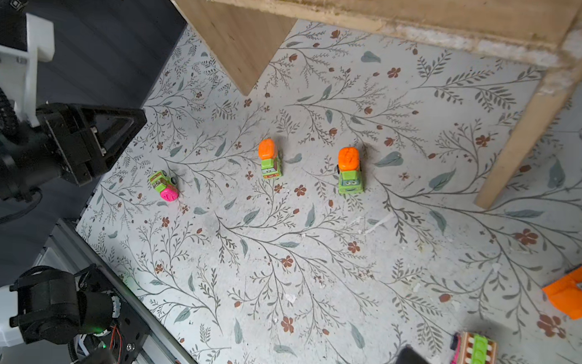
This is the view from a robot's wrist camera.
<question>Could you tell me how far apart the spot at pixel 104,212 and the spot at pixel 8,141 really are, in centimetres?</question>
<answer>~38.0 cm</answer>
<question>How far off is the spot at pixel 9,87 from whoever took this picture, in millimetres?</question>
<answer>~223 mm</answer>
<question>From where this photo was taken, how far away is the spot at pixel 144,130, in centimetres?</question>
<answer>~60.0 cm</answer>
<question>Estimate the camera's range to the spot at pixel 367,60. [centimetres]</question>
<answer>~45.3 cm</answer>
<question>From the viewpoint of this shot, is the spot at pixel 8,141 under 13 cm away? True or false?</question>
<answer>False</answer>
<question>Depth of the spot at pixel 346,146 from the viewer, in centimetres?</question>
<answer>~37.6 cm</answer>
